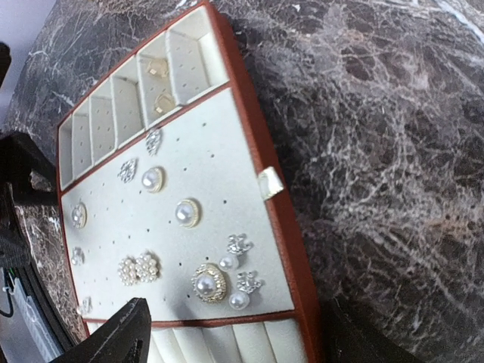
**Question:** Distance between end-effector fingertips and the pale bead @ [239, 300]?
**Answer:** 1.1cm

